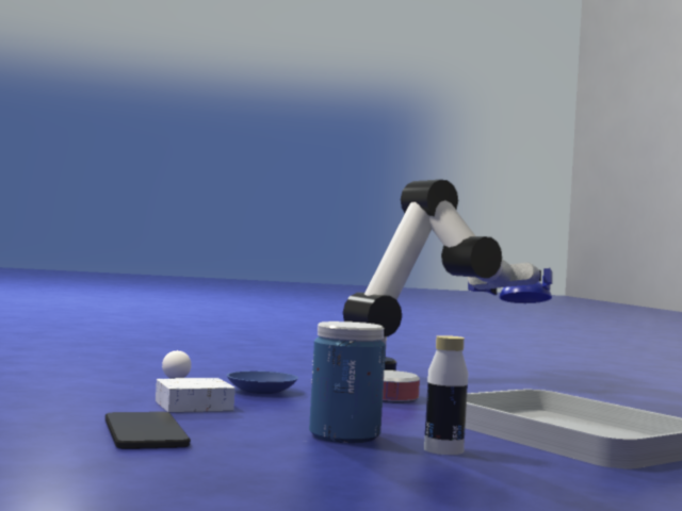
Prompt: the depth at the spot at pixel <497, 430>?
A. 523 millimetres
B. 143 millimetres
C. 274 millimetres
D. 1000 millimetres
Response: D

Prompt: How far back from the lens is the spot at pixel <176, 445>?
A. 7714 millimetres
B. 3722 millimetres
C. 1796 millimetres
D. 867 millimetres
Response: D

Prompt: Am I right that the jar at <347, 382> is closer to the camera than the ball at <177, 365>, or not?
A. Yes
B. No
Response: A

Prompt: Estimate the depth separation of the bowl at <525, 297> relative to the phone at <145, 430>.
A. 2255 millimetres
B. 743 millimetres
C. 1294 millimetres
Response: B

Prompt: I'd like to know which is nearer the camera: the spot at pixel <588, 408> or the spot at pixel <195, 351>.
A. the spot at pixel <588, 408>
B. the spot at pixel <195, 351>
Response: A

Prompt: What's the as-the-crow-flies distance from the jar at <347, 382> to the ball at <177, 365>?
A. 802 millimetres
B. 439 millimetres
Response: B

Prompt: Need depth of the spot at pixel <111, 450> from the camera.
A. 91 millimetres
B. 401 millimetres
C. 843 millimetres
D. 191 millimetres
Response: C

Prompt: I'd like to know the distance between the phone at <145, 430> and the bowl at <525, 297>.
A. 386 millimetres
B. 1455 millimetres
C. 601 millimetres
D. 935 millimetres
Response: D

